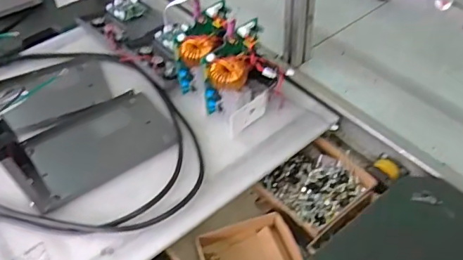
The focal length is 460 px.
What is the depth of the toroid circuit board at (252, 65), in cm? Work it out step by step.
Edges: (256, 18), (231, 138)
Real size ≈ 20.1 cm
Apparent size = √((256 - 231)² + (138 - 18)²) = 123 px
Distance from the camera = focal length × real size / apparent size = 460 × 20.1 / 123 = 75.2 cm
